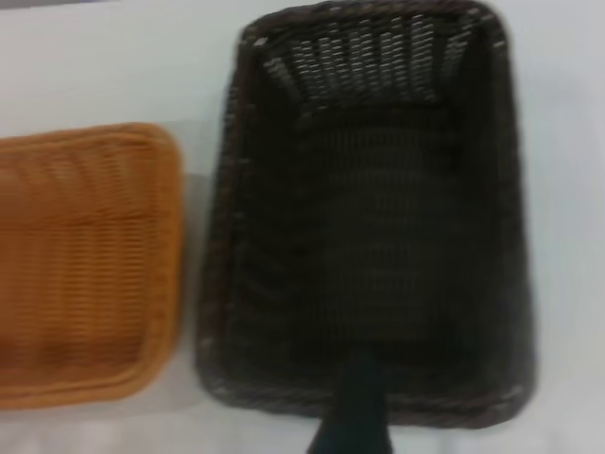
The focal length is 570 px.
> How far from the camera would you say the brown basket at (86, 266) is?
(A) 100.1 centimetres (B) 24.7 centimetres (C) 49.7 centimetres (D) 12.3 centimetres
C
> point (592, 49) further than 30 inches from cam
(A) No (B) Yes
A
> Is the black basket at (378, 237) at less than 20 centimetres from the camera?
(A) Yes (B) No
B
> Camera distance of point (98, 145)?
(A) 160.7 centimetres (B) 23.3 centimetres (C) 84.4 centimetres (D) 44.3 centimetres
D
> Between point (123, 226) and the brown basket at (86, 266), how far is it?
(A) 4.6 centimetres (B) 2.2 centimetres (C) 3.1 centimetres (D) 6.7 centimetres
A
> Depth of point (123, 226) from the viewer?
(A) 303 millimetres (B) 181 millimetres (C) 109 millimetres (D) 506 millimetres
D
